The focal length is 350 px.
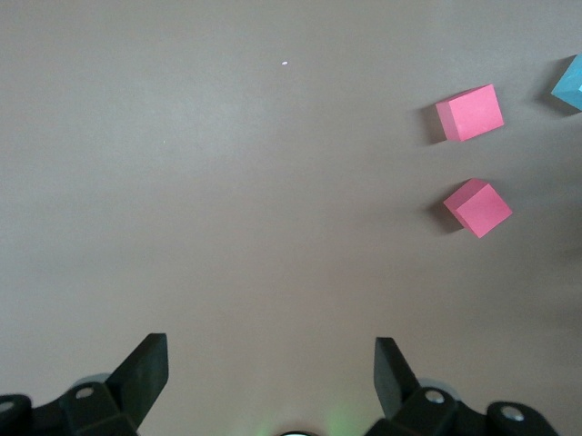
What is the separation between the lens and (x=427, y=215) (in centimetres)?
58.3

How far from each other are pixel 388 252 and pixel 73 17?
2.065 feet

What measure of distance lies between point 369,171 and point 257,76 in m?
0.231

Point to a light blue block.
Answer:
[572,84]

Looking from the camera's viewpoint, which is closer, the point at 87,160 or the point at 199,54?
the point at 199,54

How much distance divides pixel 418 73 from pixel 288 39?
203 mm

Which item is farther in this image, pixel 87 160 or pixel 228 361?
pixel 228 361

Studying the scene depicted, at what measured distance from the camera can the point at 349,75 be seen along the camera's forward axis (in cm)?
53.8

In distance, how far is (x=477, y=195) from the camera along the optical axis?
1.678ft

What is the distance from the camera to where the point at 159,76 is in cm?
55.7

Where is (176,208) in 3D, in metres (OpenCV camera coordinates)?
(-0.203, -0.023, 0.610)

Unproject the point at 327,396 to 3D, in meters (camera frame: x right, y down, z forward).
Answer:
(0.066, 0.341, 0.685)

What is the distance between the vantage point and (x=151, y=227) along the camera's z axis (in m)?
0.622

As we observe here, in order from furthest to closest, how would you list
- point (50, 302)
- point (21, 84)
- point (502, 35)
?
point (50, 302) > point (21, 84) > point (502, 35)

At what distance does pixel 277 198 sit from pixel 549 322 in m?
0.524

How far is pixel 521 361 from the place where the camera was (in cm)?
63.7

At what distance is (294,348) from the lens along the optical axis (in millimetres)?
663

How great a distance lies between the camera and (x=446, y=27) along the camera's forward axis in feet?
1.679
